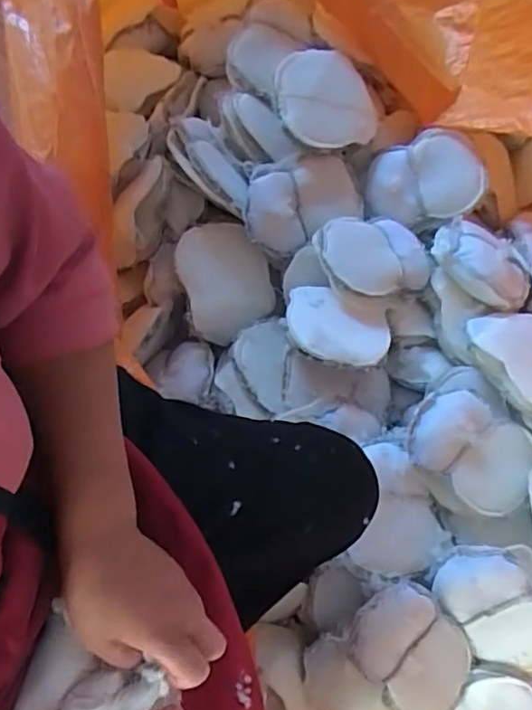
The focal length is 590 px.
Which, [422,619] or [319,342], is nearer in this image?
[422,619]

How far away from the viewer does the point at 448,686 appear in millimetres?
699

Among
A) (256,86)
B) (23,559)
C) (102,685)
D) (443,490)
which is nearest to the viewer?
(23,559)

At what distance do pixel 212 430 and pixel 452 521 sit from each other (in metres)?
0.435

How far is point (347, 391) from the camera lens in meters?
0.878

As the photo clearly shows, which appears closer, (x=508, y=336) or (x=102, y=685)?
(x=102, y=685)

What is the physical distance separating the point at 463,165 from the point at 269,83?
312 mm

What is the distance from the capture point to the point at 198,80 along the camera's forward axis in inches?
39.73

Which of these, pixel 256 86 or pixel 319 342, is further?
pixel 256 86

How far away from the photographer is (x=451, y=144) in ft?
3.070

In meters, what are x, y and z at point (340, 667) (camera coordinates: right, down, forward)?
(0.089, 0.373, 0.678)

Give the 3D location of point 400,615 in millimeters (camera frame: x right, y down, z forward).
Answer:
(157, 307, 677)

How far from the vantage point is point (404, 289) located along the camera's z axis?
868 millimetres

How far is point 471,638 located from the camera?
73.0 cm

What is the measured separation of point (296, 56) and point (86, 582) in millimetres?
795

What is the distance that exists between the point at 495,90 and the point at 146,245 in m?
0.578

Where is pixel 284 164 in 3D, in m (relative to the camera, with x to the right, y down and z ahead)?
(0.025, -0.274, 0.904)

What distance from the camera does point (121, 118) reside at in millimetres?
917

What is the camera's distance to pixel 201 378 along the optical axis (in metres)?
0.898

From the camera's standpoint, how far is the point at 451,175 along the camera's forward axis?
939mm

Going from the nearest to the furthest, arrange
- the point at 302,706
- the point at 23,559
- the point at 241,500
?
1. the point at 23,559
2. the point at 241,500
3. the point at 302,706

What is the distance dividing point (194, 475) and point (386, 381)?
0.437m

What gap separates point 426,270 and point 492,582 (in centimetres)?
43.5
